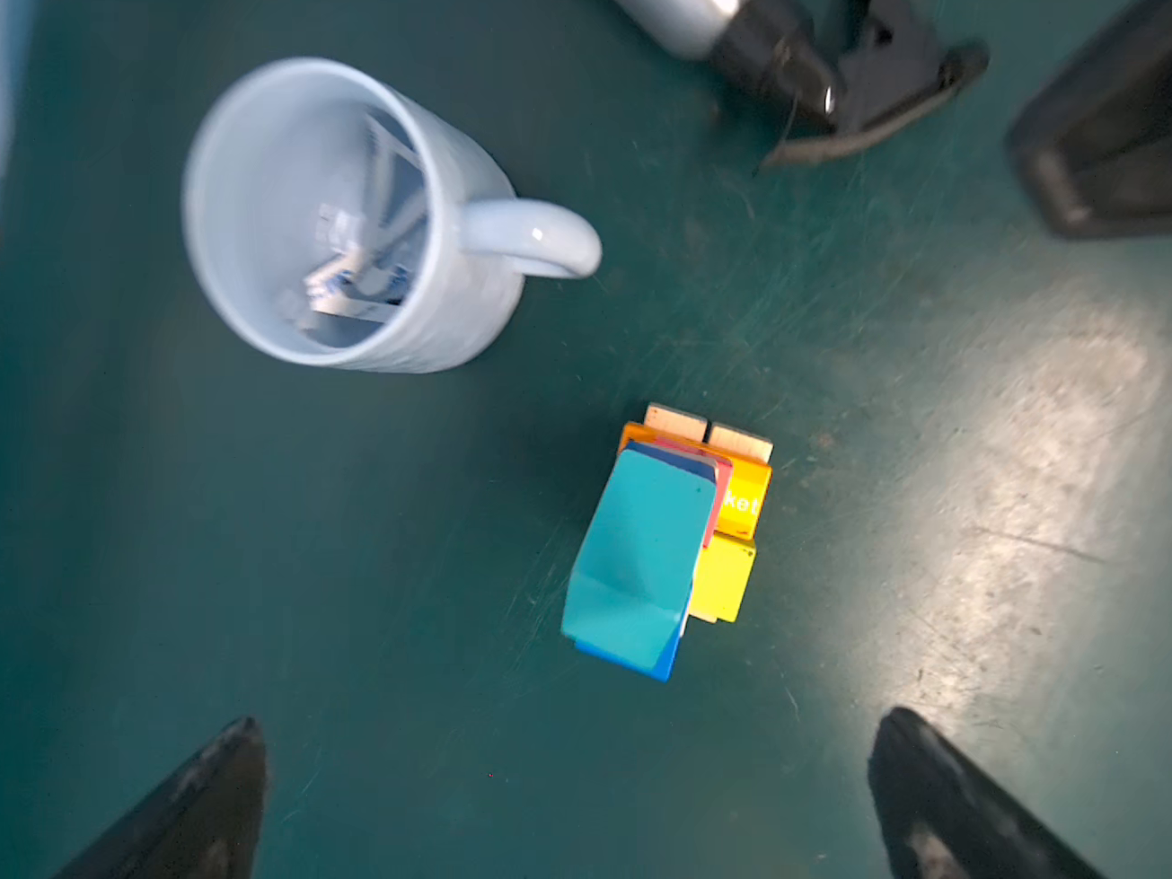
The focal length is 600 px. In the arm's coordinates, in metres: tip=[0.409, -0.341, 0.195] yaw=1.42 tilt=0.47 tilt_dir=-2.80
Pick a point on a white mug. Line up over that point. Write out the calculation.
White mug: at (283, 140)
Where the gripper would land: (629, 565)
Gap right in the picture ~ -0.116 m
Gap up in the picture ~ 0.125 m
Picture right, in the arm's axes = (cos(yaw), sin(yaw)) = (cos(1.42), sin(1.42)) = (0.150, 0.989)
Picture up, in the arm's axes = (-sin(yaw), cos(yaw)) = (-0.989, 0.150)
Move = gap right * picture right + gap up * picture up = -0.116 * (0.150, 0.989) + 0.125 * (-0.989, 0.150) = (-0.141, -0.096) m
New position = tip + move = (0.409, -0.341) + (-0.141, -0.096) = (0.268, -0.437) m
Length of the move = sqrt((-0.141)**2 + (-0.096)**2) = 0.171 m
Lined up before moving (within 0.02 m)? 0.171 >= 0.02, so no
